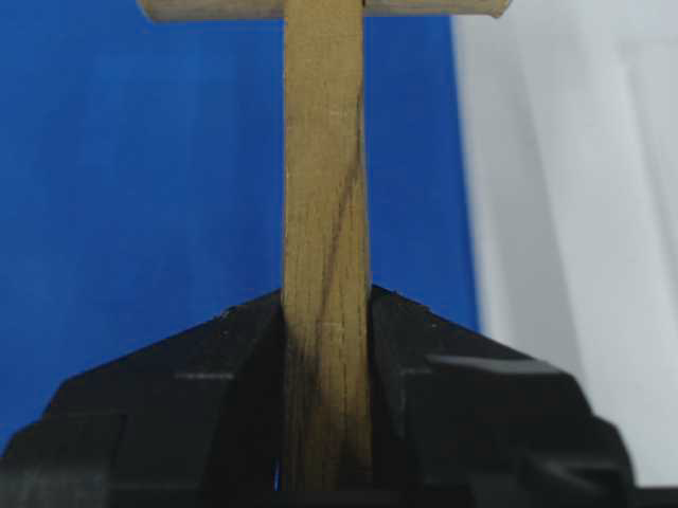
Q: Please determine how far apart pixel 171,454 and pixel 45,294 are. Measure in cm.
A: 21.7 cm
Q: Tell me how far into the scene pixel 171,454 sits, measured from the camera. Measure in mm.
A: 78 mm
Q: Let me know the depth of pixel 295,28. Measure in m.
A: 0.137 m
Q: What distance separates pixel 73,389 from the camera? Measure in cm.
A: 8.6 cm
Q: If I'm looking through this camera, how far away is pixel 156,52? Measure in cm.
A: 32.1 cm
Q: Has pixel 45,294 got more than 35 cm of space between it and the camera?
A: Nope
